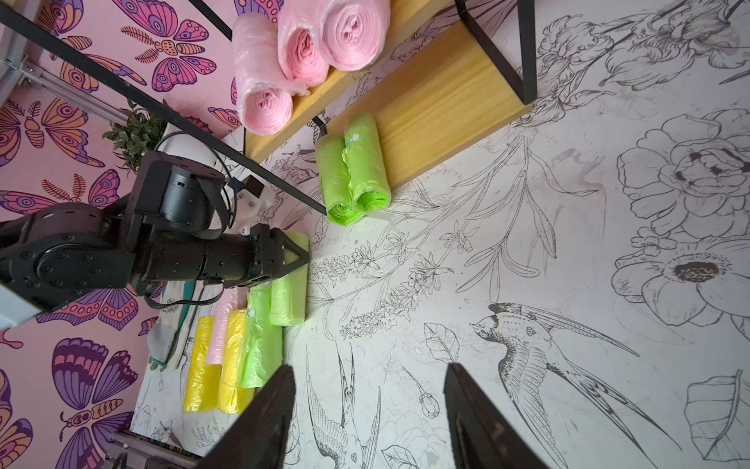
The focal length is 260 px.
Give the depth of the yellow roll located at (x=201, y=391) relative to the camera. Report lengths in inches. 16.9 inches
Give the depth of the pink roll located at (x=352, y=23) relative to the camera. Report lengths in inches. 7.6 inches
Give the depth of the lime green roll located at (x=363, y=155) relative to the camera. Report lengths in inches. 14.0 inches
